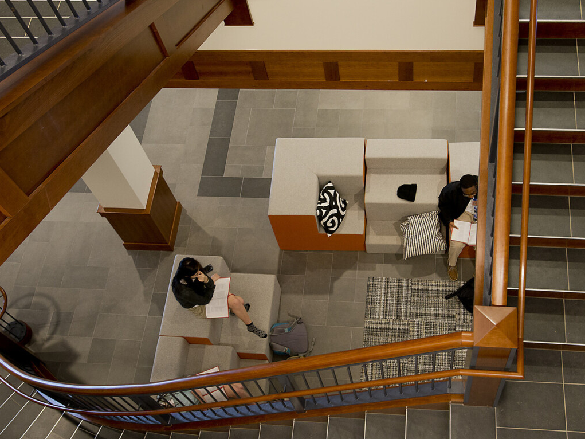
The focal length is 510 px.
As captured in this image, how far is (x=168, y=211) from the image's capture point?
608cm

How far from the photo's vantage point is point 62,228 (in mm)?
6491

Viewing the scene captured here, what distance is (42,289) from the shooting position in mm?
6120

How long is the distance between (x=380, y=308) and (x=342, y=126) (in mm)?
2489

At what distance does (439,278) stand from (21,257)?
4.88 meters

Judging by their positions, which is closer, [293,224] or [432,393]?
[432,393]

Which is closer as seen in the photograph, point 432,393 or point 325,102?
point 432,393

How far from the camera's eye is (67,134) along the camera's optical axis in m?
2.55

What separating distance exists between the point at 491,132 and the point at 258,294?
298 cm

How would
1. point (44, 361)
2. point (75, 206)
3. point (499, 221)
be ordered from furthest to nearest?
point (75, 206) → point (44, 361) → point (499, 221)

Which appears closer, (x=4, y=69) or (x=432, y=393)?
(x=4, y=69)

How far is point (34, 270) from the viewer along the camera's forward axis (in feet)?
20.5

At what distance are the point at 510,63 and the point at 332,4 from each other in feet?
6.36

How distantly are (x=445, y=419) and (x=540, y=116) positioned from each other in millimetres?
2014

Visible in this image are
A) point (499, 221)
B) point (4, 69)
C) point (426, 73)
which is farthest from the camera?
point (426, 73)

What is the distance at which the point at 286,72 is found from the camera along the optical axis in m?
4.94

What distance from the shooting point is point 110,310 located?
5.83m

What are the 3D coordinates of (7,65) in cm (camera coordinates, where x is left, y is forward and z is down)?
(115, 216, -62)

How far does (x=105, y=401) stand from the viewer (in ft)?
15.3

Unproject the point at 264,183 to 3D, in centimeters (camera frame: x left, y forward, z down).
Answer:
(34, 643, -46)

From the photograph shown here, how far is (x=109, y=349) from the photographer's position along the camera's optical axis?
18.4 ft

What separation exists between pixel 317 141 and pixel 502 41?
9.27 feet

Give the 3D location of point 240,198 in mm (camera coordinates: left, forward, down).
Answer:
(623, 6355, -259)
